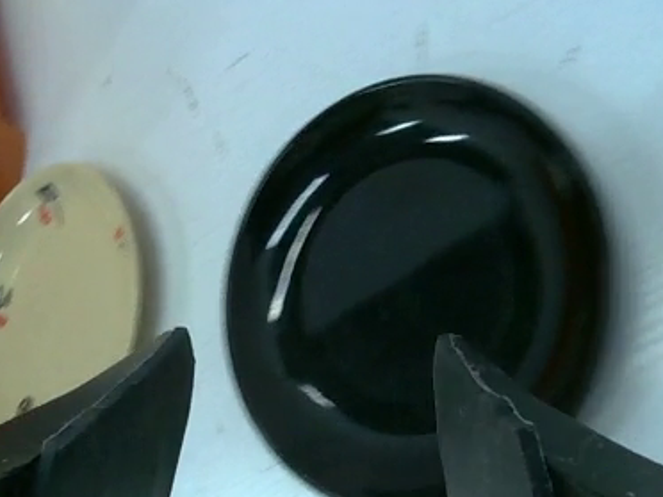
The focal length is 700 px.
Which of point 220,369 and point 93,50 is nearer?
point 220,369

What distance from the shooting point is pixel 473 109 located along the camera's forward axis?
0.231m

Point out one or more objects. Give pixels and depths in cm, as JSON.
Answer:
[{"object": "small tan plate", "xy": [57, 291], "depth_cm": 36.9}]

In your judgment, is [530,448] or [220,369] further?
[220,369]

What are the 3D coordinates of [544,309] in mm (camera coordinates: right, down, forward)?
(65, 18, 210)

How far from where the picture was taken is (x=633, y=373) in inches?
8.02

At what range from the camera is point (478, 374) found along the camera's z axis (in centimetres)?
11.8

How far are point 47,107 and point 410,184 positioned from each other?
0.871 feet

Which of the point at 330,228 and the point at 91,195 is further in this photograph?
the point at 91,195

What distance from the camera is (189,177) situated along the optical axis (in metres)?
0.332

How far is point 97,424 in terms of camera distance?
0.094 meters

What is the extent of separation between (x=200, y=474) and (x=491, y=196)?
0.170 metres

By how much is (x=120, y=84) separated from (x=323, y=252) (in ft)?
0.593

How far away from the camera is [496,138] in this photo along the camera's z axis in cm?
22.5

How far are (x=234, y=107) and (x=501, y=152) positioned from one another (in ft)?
0.472

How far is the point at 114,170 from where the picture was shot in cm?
36.7

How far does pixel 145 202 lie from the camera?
347mm

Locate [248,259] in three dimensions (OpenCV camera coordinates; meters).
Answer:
(-0.033, 0.004, 0.278)
